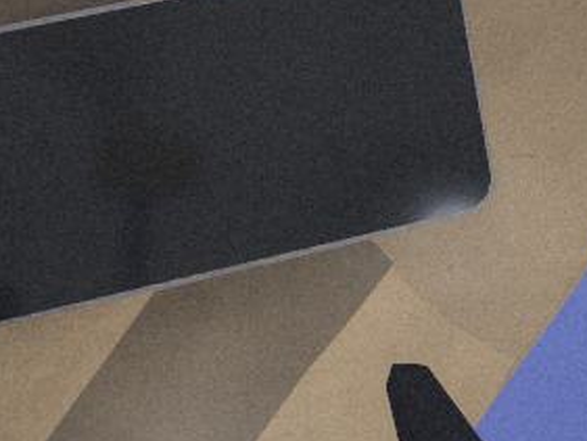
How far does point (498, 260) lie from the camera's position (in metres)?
0.186

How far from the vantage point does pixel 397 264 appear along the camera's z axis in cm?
17.9

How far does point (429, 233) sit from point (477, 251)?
0.052 feet

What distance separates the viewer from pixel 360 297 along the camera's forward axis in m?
0.177

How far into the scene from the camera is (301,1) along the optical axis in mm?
157

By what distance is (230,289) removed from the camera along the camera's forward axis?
16.8 cm

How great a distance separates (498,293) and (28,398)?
5.38 inches

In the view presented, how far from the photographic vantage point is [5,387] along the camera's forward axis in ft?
0.512

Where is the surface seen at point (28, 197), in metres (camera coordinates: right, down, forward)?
(-0.067, -0.006, 0.145)

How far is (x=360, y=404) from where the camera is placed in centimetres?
18.0

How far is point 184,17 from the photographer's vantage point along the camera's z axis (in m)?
0.151

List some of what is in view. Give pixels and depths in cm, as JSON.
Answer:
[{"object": "phone", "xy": [186, 134], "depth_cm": 15.3}]

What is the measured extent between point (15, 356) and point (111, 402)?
0.095 feet

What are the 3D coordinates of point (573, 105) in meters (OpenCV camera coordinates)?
(0.080, -0.033, 0.187)
